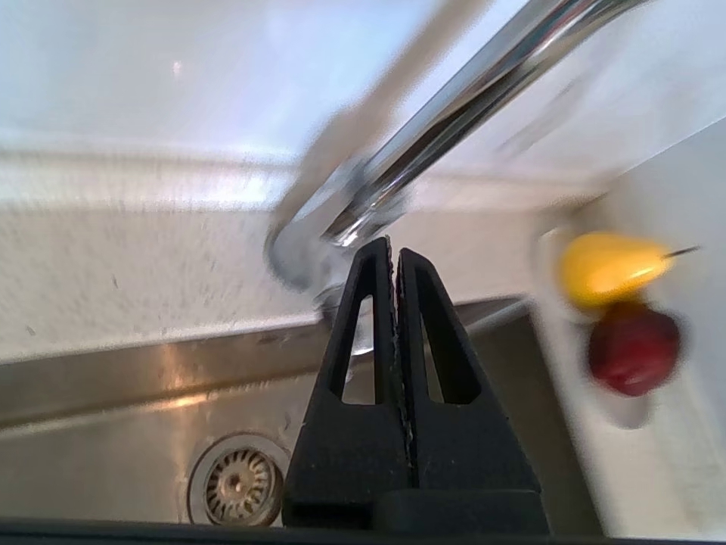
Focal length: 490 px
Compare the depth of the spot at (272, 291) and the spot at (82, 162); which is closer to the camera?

The spot at (82, 162) sits closer.

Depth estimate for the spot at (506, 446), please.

Somewhere near 3.2 inches.

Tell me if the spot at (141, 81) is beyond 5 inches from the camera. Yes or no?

yes

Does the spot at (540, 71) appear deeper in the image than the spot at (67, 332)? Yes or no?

no

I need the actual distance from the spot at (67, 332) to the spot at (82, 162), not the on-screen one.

Looks like 3.8 inches.

